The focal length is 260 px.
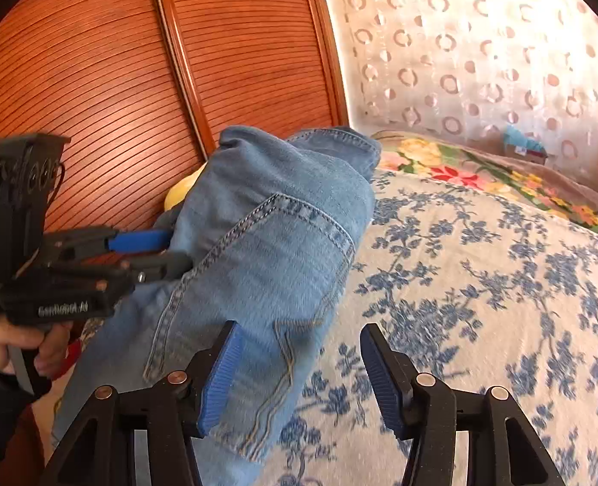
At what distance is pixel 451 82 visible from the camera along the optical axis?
137.8 centimetres

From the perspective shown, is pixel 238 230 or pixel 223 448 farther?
pixel 238 230

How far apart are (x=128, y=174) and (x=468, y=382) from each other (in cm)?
84.8

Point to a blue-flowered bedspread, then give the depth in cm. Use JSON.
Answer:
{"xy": [480, 296], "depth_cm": 18.1}

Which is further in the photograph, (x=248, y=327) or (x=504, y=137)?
(x=504, y=137)

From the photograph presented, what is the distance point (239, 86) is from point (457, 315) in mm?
918

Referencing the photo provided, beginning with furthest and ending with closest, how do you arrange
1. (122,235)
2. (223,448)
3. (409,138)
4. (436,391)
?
(409,138) > (122,235) > (223,448) > (436,391)

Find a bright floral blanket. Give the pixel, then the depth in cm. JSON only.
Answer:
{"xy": [480, 168], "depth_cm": 90.9}

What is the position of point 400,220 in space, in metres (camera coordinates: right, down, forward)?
(0.114, -0.026, 0.283)

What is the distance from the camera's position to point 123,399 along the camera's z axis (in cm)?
6.1

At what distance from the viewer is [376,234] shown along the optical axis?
274 millimetres

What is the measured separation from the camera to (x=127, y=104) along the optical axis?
56.3cm

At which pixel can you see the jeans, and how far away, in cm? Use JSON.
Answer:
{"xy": [265, 253], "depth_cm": 14.4}

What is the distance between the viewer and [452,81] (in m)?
1.36

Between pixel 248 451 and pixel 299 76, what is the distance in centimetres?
118.2

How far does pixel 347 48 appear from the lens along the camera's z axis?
1.71 metres

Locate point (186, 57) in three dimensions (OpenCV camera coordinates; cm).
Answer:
(-33.9, -57.0, 60.6)

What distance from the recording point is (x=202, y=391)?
0.07 meters

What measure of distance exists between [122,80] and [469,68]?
192.6 centimetres

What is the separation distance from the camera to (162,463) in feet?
0.12
